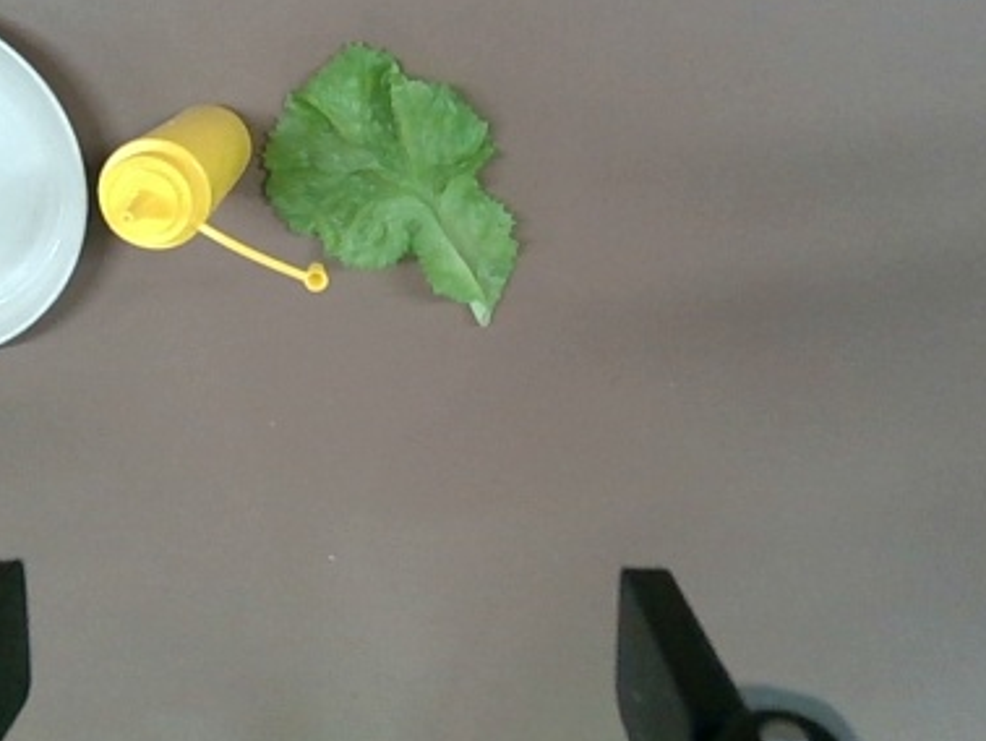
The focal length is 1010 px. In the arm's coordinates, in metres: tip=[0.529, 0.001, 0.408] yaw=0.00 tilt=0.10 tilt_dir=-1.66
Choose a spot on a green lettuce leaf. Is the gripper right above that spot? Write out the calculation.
Green lettuce leaf: pixel (376, 152)
Going straight down, the gripper lands at: (376, 176)
Error right in the image ≈ 0.001 m
Error up in the image ≈ 0.014 m
Image right, in the arm's axes = (cos(yaw), sin(yaw)) = (cos(0.00), sin(0.00)) = (1.000, 0.000)
Image up, in the arm's axes = (-sin(yaw), cos(yaw)) = (0.000, 1.000)
Move = error right · image right + error up · image up = 0.001 · (1.000, 0.000) + 0.014 · (0.000, 1.000) = (0.001, 0.014) m
Target = tip + move = (0.529, 0.001) + (0.001, 0.014) = (0.530, 0.015) m
Distance to move = √(0.001² + 0.014²) = 0.014 m
Lined up (within 0.02 m)? 0.014 < 0.02, so yes
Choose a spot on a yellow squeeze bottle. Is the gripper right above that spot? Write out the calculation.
Yellow squeeze bottle: pixel (168, 178)
Going straight down, the gripper lands at: (376, 176)
Error right in the image ≈ -0.081 m
Error up in the image ≈ 0.024 m
Image right, in the arm's axes = (cos(yaw), sin(yaw)) = (cos(0.00), sin(0.00)) = (1.000, 0.000)
Image up, in the arm's axes = (-sin(yaw), cos(yaw)) = (0.000, 1.000)
Move = error right · image right + error up · image up = -0.081 · (1.000, 0.000) + 0.024 · (0.000, 1.000) = (-0.081, 0.024) m
Target = tip + move = (0.529, 0.001) + (-0.081, 0.024) = (0.448, 0.025) m
Distance to move = √((-0.081)² + 0.024²) = 0.084 m
Lined up (within 0.02 m)? 0.084 ≥ 0.02, so no
